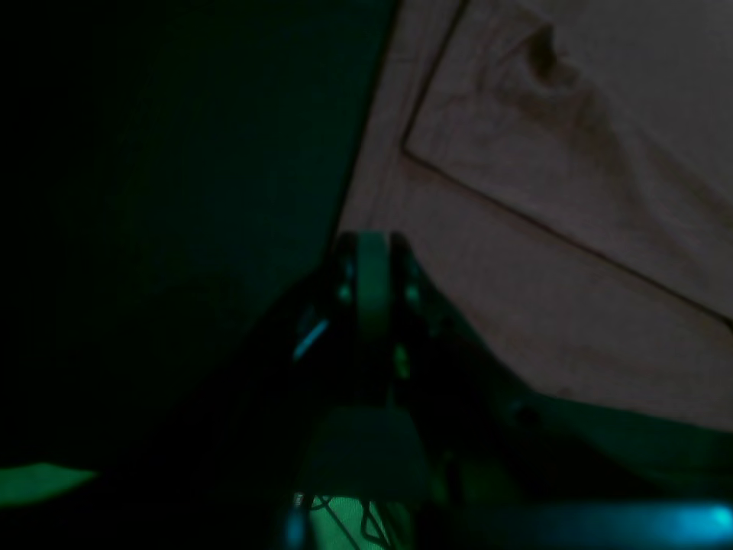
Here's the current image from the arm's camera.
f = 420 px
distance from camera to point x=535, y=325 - 24.4 centimetres
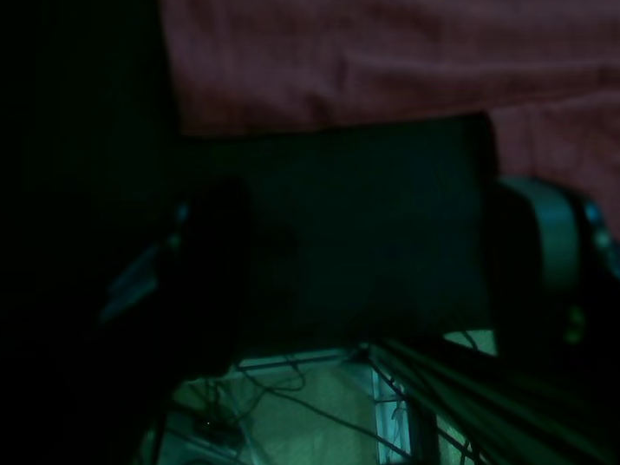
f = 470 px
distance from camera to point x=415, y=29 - 17.1 centimetres
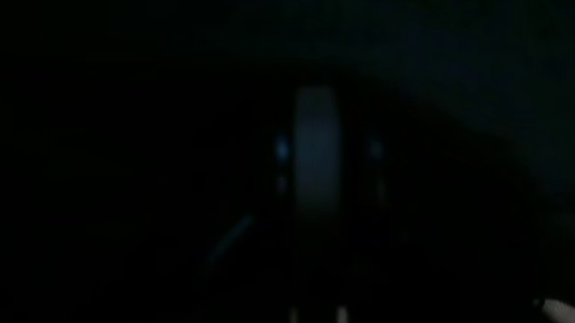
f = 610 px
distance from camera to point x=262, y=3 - 10.4 centimetres
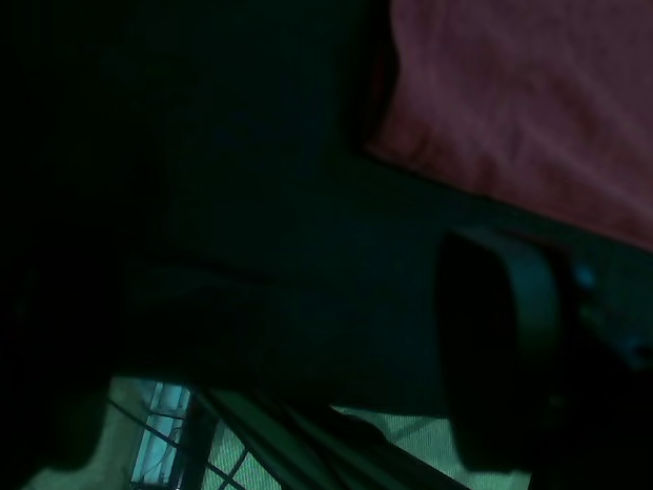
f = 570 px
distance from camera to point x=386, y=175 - 17.2 centimetres
